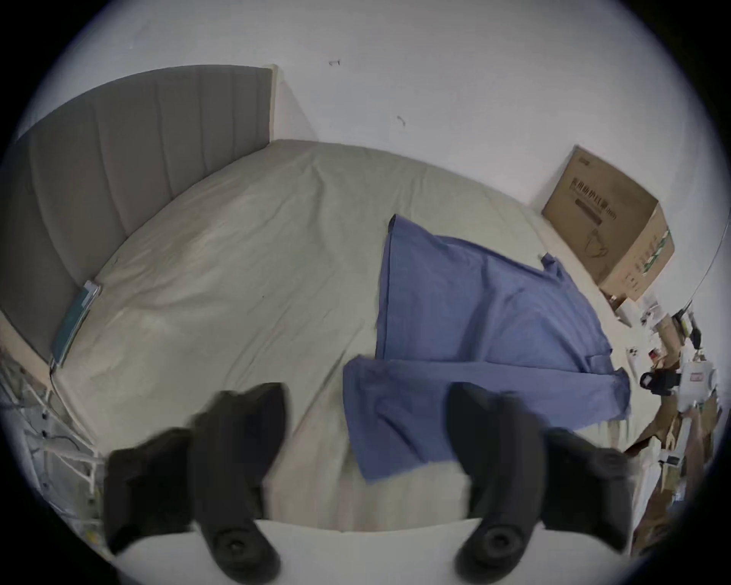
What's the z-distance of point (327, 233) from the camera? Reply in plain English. 345 millimeters, roughly.
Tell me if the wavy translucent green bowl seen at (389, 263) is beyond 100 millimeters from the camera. I can't see the wavy translucent green bowl here.
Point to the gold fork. I can't tell, because I don't see any gold fork.
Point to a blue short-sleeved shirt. (473, 325)
